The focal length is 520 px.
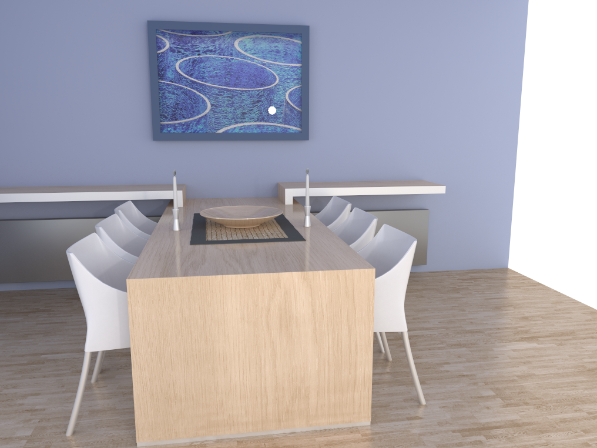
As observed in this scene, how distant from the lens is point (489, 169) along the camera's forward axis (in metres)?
4.70

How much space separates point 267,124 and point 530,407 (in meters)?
2.79

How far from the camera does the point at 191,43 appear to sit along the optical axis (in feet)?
13.2

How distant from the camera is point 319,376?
2.23 metres

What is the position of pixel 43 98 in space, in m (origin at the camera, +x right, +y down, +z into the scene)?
(-1.95, -0.96, 4.00)

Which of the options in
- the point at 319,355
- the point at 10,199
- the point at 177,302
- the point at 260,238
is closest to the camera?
the point at 177,302

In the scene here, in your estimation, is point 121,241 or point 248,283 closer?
point 248,283

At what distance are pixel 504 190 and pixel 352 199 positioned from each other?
4.70ft

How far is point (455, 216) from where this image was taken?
4729 mm

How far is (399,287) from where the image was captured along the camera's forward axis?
2389 mm

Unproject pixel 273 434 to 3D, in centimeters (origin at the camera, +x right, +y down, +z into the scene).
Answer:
(-11, 91, 224)

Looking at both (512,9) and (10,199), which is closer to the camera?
(10,199)

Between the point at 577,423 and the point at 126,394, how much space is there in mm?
2113

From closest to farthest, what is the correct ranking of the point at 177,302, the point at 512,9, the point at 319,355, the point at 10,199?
the point at 177,302
the point at 319,355
the point at 10,199
the point at 512,9

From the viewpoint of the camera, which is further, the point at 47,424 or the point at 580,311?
the point at 580,311

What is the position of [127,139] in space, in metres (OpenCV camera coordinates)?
(-1.36, -0.67, 4.15)

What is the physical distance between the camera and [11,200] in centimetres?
366

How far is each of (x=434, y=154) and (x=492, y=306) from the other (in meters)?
1.44

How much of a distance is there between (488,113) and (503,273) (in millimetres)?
1436

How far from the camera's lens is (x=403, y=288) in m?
2.40

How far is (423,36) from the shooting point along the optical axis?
4.38 metres

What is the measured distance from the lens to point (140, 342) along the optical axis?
2.07 metres

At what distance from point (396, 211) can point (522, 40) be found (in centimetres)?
184
